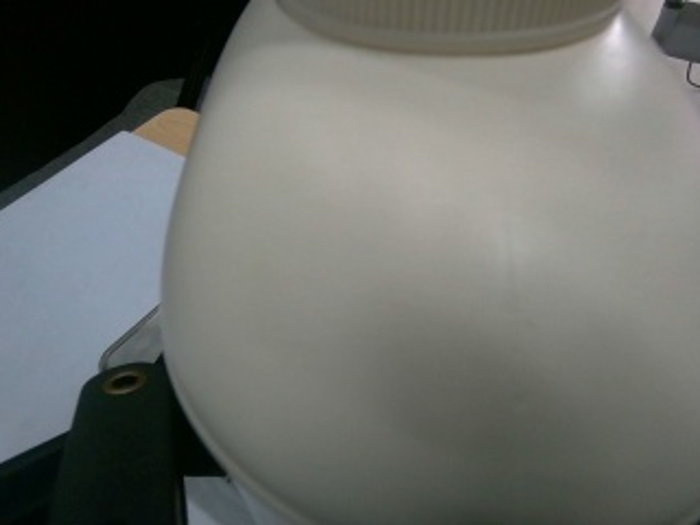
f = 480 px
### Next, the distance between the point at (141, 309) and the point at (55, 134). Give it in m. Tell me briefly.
The actual distance between the point at (141, 309) and the point at (55, 134) is close to 1.100m.

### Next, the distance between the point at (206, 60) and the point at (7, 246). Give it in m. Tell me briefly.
The actual distance between the point at (206, 60) and the point at (7, 246) is close to 1.105m.

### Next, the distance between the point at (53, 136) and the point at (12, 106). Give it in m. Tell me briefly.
The actual distance between the point at (53, 136) and the point at (12, 106) is close to 0.120m.

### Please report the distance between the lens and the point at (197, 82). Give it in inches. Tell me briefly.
The z-distance from the camera to the point at (197, 82) is 52.5in.

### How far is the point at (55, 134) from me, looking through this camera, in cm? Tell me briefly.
From the lens, the point at (55, 134) is about 120.4cm away.

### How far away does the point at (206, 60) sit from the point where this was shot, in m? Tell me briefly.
The camera sees the point at (206, 60) at a depth of 1.339m.

